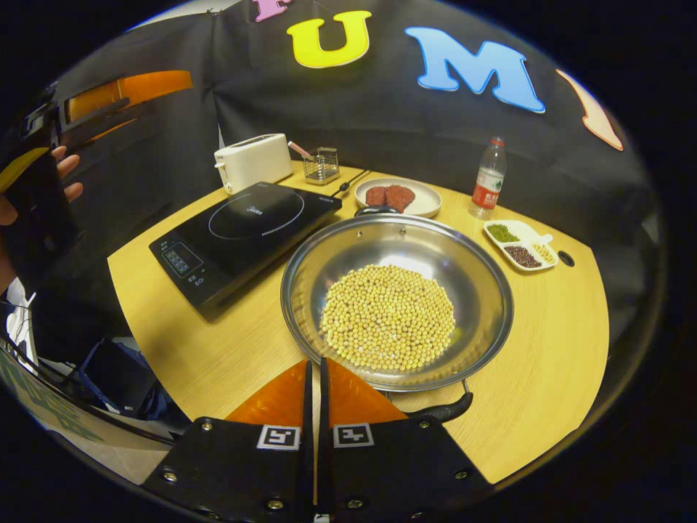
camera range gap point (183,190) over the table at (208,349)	0.68 meters
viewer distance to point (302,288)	0.29 meters
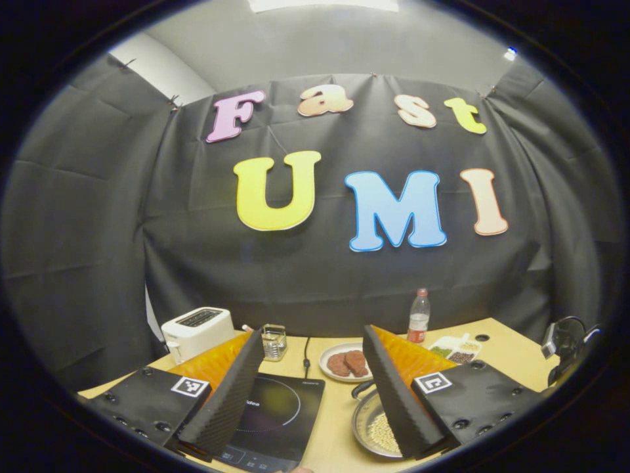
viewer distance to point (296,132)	0.77 meters
